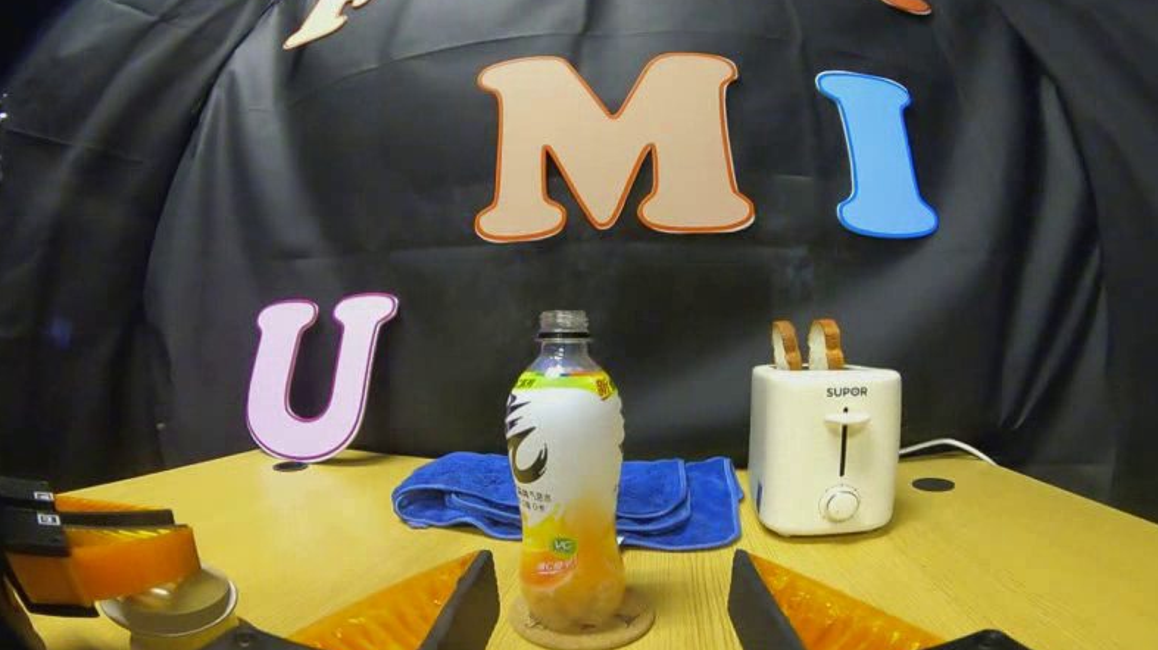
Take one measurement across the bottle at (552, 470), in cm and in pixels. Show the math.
True size ≈ 5.7 cm
Endpoints: (513, 471), (620, 470)
Size in the image = √((620 - 513)² + (471 - 470)²) = 107 px
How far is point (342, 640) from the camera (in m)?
0.077
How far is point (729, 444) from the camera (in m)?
0.617
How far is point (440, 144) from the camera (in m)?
0.601
